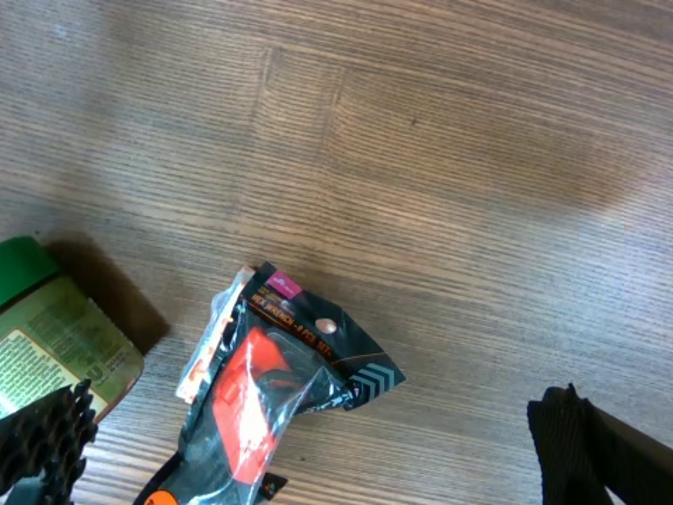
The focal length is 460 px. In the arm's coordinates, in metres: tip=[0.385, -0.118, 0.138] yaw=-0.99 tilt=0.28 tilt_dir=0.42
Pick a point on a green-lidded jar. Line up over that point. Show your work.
Green-lidded jar: at (9, 335)
Spot straight below the gripper: (296, 289)
Error right in the image ~ -0.114 m
Error up in the image ~ -0.015 m
Image right, in the arm's axes = (cos(yaw), sin(yaw)) = (cos(-0.99), sin(-0.99)) = (0.549, -0.836)
Image up, in the arm's axes = (-sin(yaw), cos(yaw)) = (0.836, 0.549)
Move = error right * image right + error up * image up = -0.114 * (0.549, -0.836) + (-0.015) * (0.836, 0.549) = (-0.075, 0.087) m
Goal = tip + move = (0.385, -0.118) + (-0.075, 0.087) = (0.310, -0.031) m
Length of the move = sqrt((-0.075)**2 + 0.087**2) = 0.115 m
Lined up before moving (within 0.02 m)? 0.115 >= 0.02, so no
